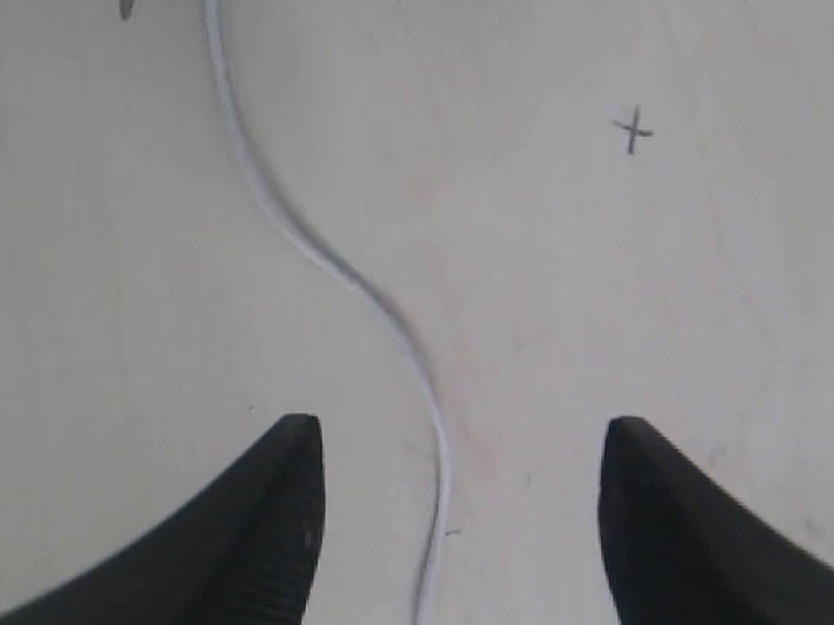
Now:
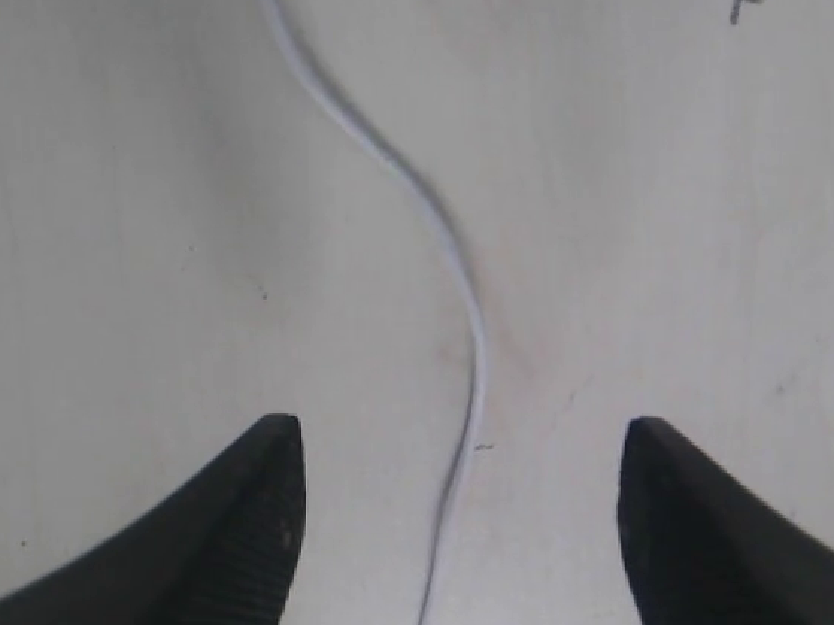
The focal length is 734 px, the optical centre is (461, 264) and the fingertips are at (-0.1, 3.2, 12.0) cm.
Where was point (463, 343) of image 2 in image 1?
[428, 439]
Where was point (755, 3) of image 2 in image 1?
[647, 137]
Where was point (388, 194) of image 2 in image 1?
[354, 313]
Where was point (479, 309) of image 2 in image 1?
[439, 409]
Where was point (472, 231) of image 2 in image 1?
[429, 343]
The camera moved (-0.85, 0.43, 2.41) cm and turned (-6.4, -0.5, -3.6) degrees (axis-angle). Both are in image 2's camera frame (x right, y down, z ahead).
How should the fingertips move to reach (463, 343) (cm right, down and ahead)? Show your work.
In image 1: (428, 439)
Lens distortion: small
Corrected for the turn = (428, 439) rotated by (6.4, 0.5, 3.6) degrees = (427, 352)
Parallax in x = 427 − 463 = -36 px
Pixels from centre = 427 − 461 = -34 px
Depth = (focal length × move right − pixels from centre × move ahead) ÷ parallax = (734 × (-0.85) − (-34) × 2.41) ÷ (-36) = (-623.9 − (-81.94)) ÷ (-36) = -541.96 ÷ (-36) = 15.1 cm
Right of the camera = (x − centre x) × depth ÷ focal length = (463 − 461) × 15.1 ÷ 734 = 0.0 cm
Down from the camera = (y − centre y) × depth ÷ focal length = (343 − 264) × 15.1 ÷ 734 = 1.6 cm
Offset = (right, down, depth) − fingertips = (0.0, 1.6, 15.1) − (-0.1, 3.2, 12.0) = (0.1, -1.6, 3.1) cm
Between the fingers? no
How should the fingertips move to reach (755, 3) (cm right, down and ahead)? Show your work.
In image 1: (647, 137)
Lens distortion: small
Corrected for the turn = (647, 137) rotated by (6.4, 0.5, 3.6) degrees = (669, 63)
Parallax in x = 669 − 755 = -86 px
Pixels from centre = 669 − 461 = 208 px
Depth = (focal length × move right − pixels from centre × move ahead) ÷ parallax = (734 × (-0.85) − 208 × 2.41) ÷ (-86) = (-623.9 − 501.28) ÷ (-86) = -1125.18 ÷ (-86) = 13.1 cm
Right of the camera = (x − centre x) × depth ÷ focal length = (755 − 461) × 13.1 ÷ 734 = 5.2 cm
Down from the camera = (y − centre y) × depth ÷ focal length = (3 − 264) × 13.1 ÷ 734 = -4.7 cm
Offset = (right, down, depth) − fingertips = (5.2, -4.7, 13.1) − (-0.1, 3.2, 12.0) = (5.3, -7.9, 1.1) cm
Between the fingers? no
